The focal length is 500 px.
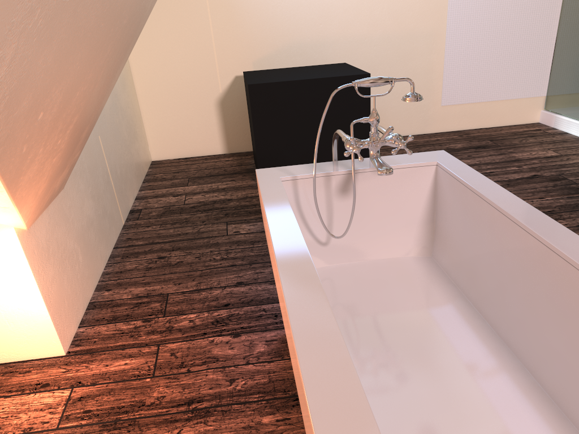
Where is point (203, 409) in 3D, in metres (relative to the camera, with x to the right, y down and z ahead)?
(-0.30, 0.61, 1.78)

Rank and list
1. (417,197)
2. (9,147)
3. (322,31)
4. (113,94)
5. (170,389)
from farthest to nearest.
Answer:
(322,31) → (113,94) → (417,197) → (170,389) → (9,147)

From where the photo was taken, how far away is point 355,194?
1.78 m

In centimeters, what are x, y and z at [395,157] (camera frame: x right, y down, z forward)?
(44, -33, 207)

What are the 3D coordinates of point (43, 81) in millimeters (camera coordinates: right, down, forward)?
(-489, -310, 998)

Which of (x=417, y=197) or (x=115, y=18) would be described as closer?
(x=115, y=18)

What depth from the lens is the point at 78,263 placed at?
241cm

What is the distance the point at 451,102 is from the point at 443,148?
2.29 feet

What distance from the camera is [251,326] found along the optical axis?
220cm

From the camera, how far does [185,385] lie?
6.22 feet

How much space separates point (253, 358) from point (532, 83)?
170 inches

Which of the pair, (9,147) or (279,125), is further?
(279,125)

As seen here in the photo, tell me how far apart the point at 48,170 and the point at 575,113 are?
456 centimetres

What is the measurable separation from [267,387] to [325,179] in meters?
0.82

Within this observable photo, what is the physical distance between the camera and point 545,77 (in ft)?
16.0

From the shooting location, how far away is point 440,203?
6.50 feet

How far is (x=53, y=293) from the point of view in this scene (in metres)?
2.07

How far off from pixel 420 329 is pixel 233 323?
0.92m

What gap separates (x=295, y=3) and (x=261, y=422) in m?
3.74

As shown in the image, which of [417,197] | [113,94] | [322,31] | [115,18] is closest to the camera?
[115,18]

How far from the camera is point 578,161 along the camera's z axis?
3.89m

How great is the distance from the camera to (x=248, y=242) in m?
2.98
